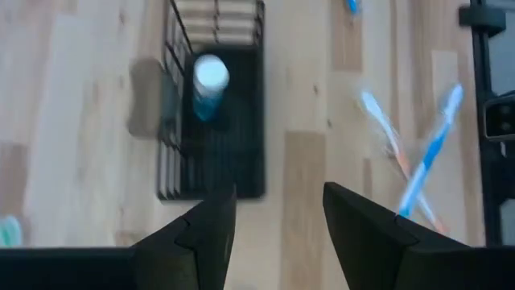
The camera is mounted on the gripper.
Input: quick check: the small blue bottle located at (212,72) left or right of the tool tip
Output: left
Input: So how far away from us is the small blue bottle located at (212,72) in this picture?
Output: around 19.4 cm
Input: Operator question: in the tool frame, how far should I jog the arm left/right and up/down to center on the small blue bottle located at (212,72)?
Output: 4.6 cm left, 4.1 cm up
